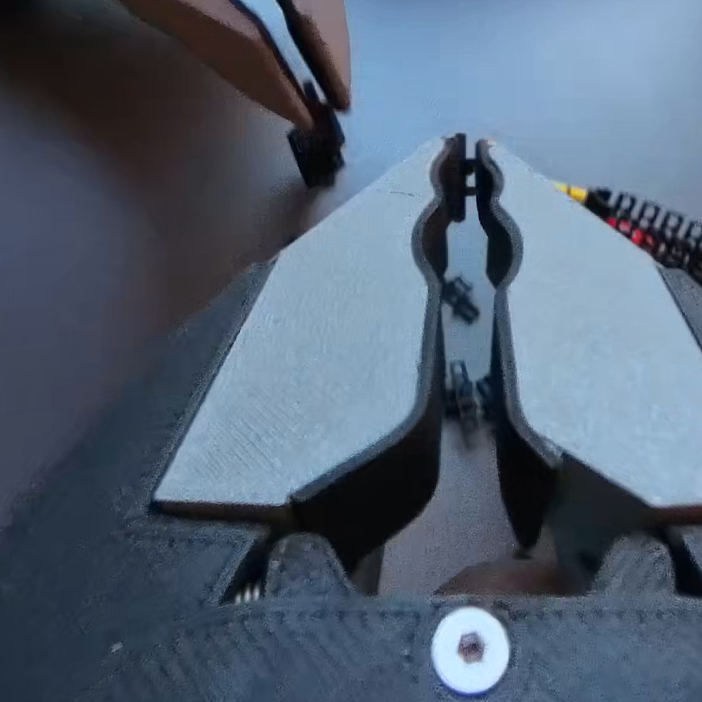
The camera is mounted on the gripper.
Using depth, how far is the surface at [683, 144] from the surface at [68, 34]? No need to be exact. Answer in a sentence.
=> A string stretched from the surface at [683, 144] to the surface at [68, 34] would measure 10 inches.
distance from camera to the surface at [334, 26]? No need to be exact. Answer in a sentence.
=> Along the camera's viewing axis, the surface at [334, 26] is 6 inches out.
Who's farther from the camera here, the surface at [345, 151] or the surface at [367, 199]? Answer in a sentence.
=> Of the two, the surface at [345, 151] and the surface at [367, 199], the farther is the surface at [345, 151].
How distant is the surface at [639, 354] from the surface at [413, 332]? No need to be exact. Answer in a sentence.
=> The actual distance between the surface at [413, 332] and the surface at [639, 354] is close to 1 inch.
